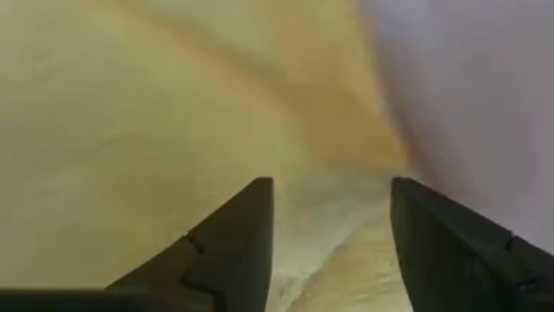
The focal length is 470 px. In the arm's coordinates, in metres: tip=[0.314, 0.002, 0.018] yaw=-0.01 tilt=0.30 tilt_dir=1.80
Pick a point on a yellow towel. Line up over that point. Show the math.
Yellow towel: at (330, 262)
Where the gripper would land: (332, 175)
Gap right in the image ≈ -0.001 m
Gap up in the image ≈ -0.026 m
Image right, in the arm's axes = (cos(yaw), sin(yaw)) = (cos(-0.01), sin(-0.01)) = (1.000, -0.010)
Image up, in the arm's axes = (-sin(yaw), cos(yaw)) = (0.010, 1.000)
Move = gap right × image right + gap up × image up = -0.001 × (1.000, -0.010) + (-0.026) × (0.010, 1.000) = (-0.001, -0.026) m
Target = tip + move = (0.314, 0.002) + (-0.001, -0.026) = (0.313, -0.024) m
Length of the move = √((-0.001)² + (-0.026)²) = 0.026 m
Lined up before the move (within 0.02 m)? 0.026 ≥ 0.02, so no
